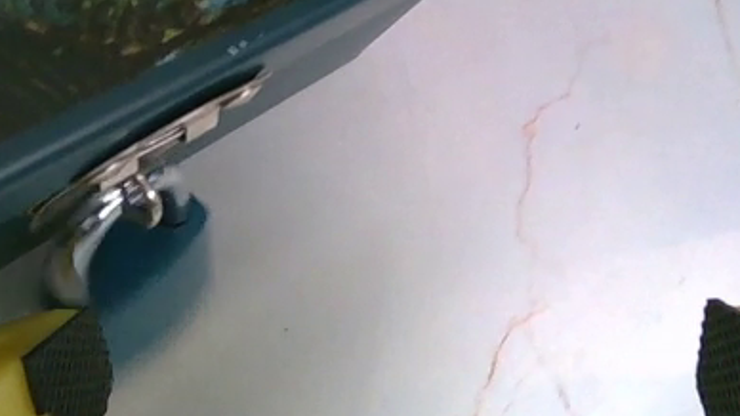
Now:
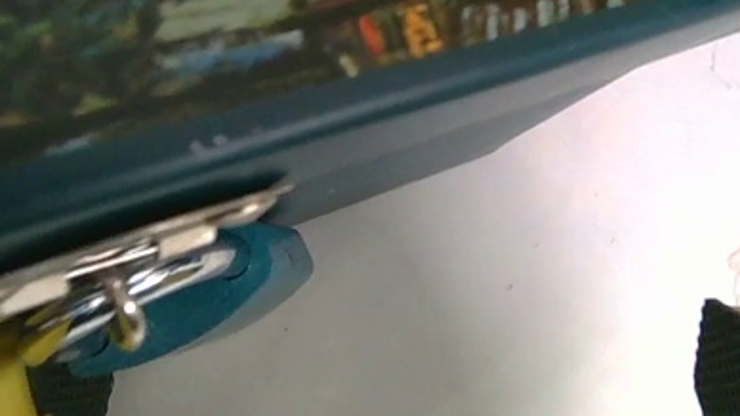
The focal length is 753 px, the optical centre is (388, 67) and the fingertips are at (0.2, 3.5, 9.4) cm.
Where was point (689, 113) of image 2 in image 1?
[494, 25]
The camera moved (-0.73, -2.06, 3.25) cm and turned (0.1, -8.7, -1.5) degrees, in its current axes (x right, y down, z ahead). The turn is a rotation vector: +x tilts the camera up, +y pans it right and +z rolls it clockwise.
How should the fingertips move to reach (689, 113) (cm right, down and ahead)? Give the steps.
Same point in image 1: (494, 25)
Lens distortion: small
Corrected for the turn = (494, 25) rotated by (-0.1, 8.7, 1.5) degrees = (615, 29)
Shift in y = 29 − 113 = -84 px
Pixels from centre = 29 − 67 = -38 px
Depth = (focal length × move down − pixels from centre × move ahead) / shift = (753 × (-2.06) − (-38) × 3.25) / (-84) = (-1551.18 − (-123.5)) / (-84) = -1427.68 / (-84) = 17.0 cm
Right of the camera = (x − centre x) × depth / focal length = (689 − 388) × 17.0 / 753 = 6.8 cm
Down from the camera = (y − centre y) × depth / focal length = (113 − 67) × 17.0 / 753 = 1.0 cm
From the fingertips = (right, down, depth) − fingertips = (6.8, 1.0, 17.0) − (0.2, 3.5, 9.4) = (6.6, -2.5, 7.6) cm
Between the fingers? no
